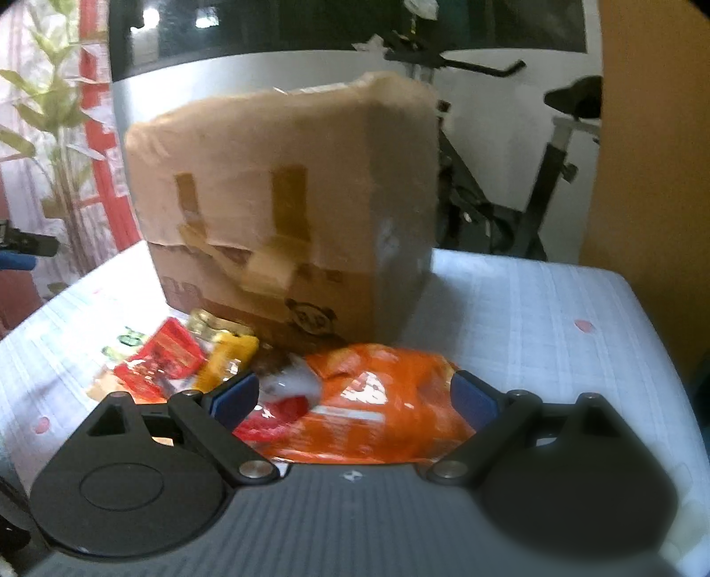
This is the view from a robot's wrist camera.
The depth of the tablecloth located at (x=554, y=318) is 32 cm.
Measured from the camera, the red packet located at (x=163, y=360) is 25 cm away.
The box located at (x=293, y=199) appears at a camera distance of 21 cm.
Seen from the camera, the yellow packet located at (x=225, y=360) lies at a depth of 28 cm.
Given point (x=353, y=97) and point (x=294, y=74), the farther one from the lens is point (x=294, y=74).
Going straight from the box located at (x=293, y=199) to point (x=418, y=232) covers 14 cm.
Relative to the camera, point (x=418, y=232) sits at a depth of 31 cm.
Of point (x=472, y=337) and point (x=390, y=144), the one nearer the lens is point (x=390, y=144).
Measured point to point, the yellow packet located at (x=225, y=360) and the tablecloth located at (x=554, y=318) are 34 cm apart.
